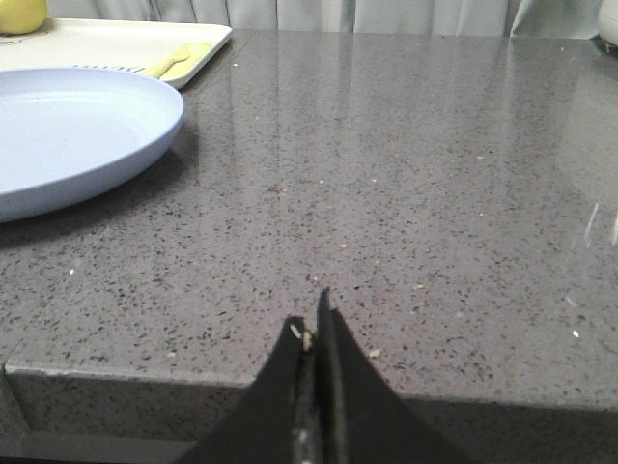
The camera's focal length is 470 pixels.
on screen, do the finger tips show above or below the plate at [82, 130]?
below
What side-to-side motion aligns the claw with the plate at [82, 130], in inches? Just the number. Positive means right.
-6.8
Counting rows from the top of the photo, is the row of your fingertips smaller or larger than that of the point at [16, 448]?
smaller
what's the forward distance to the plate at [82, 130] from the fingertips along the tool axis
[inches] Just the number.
10.3
